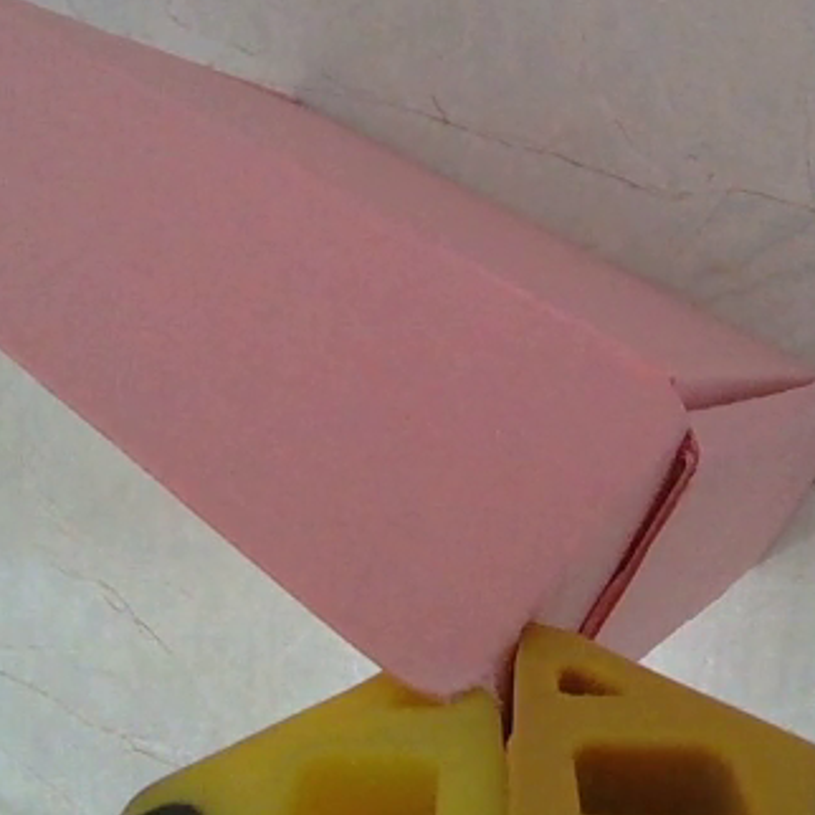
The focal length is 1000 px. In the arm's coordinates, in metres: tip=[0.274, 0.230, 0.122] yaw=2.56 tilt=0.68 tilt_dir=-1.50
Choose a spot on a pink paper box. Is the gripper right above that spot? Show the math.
Pink paper box: pixel (466, 434)
Where the gripper would land: (616, 626)
Offset right in the picture ≈ -0.003 m
Offset up in the picture ≈ 0.024 m
Picture right, in the arm's axes = (cos(yaw), sin(yaw)) = (cos(2.56), sin(2.56)) = (-0.836, 0.549)
Picture up, in the arm's axes = (-sin(yaw), cos(yaw)) = (-0.549, -0.836)
Move = offset right × picture right + offset up × picture up = -0.003 × (-0.836, 0.549) + 0.024 × (-0.549, -0.836) = (-0.011, -0.022) m
New position = tip + move = (0.274, 0.230) + (-0.011, -0.022) = (0.263, 0.208) m
Length of the move = √((-0.011)² + (-0.022)²) = 0.025 m
Lined up (within 0.02 m)? 0.025 ≥ 0.02, so no
